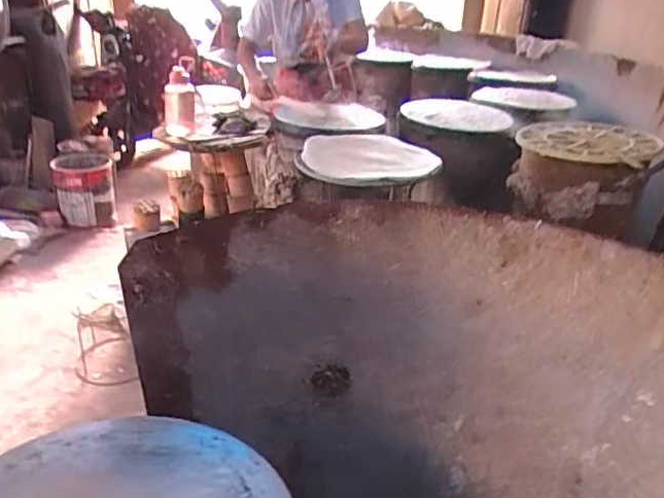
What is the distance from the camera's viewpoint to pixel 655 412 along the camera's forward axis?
81.8 cm

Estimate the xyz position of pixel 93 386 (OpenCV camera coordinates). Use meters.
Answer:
(-0.827, 0.476, 2.041)

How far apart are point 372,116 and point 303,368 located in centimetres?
113.4

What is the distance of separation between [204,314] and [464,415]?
492 mm

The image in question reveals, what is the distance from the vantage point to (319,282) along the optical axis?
990mm

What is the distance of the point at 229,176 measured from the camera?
2.39 m

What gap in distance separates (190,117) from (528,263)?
1.61 m

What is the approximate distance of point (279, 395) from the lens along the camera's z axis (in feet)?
3.63

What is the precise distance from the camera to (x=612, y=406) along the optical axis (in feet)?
2.87

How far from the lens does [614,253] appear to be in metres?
0.79

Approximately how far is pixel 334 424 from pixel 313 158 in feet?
2.30

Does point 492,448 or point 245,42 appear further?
point 245,42

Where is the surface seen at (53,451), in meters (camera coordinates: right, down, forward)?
(-0.314, 0.227, 0.660)

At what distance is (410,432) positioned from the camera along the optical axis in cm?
114.5

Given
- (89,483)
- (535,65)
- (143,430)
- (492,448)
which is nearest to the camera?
(89,483)

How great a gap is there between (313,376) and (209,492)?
49.9 centimetres

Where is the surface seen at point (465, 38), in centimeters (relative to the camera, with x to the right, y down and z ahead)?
(59.8, -94.3, 272.6)

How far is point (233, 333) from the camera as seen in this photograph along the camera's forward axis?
38.79 inches

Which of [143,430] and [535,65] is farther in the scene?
[535,65]

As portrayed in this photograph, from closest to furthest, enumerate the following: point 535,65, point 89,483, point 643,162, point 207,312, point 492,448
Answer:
point 89,483
point 207,312
point 492,448
point 643,162
point 535,65

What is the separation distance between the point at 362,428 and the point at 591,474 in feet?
1.35

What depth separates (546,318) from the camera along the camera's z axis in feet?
2.96

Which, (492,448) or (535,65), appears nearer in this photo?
(492,448)
